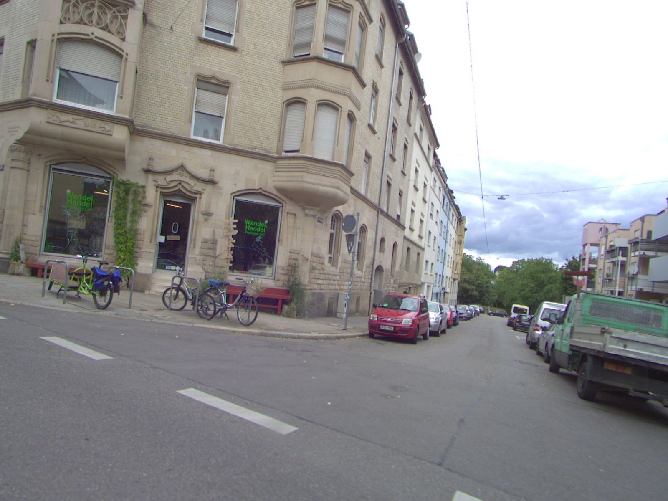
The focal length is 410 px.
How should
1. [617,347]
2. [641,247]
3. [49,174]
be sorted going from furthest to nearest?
[641,247]
[49,174]
[617,347]

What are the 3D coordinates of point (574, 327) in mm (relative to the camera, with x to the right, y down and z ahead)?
(5389, 1668, 9540)

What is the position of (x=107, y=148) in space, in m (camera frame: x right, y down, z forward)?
(-6.92, -2.99, 12.27)

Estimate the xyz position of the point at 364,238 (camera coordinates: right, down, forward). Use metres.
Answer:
(1.60, -0.61, 21.90)

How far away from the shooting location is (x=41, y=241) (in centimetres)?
1220

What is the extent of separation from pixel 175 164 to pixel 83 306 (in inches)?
250

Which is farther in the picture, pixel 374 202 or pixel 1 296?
pixel 374 202

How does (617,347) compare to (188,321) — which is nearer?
(617,347)

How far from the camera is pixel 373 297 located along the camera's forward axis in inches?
928

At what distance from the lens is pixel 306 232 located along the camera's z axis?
1525 centimetres

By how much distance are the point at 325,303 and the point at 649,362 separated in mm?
11222

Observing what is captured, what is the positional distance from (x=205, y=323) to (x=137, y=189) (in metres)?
6.29

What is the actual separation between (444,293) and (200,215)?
51369 mm

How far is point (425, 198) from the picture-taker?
38530mm

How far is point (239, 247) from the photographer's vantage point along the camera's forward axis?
793 inches

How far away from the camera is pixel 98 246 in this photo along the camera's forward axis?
42.4ft

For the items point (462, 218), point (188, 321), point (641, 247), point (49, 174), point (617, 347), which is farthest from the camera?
point (462, 218)

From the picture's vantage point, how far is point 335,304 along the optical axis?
17.9 meters

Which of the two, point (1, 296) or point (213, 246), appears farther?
point (213, 246)

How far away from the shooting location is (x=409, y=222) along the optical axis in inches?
1255

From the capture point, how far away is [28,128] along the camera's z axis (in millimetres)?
11405

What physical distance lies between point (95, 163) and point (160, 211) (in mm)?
2410

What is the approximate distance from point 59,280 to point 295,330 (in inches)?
230
